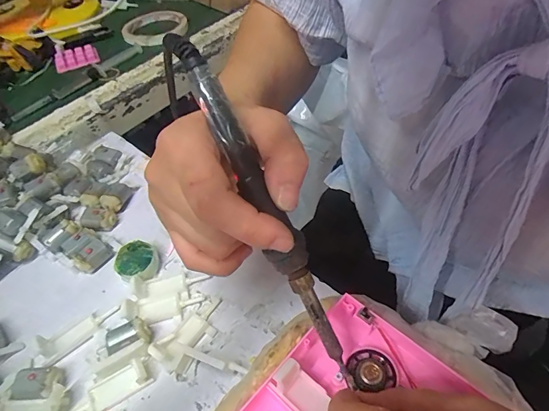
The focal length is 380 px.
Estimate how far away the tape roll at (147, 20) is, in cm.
59.3
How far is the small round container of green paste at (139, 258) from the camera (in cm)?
30.8
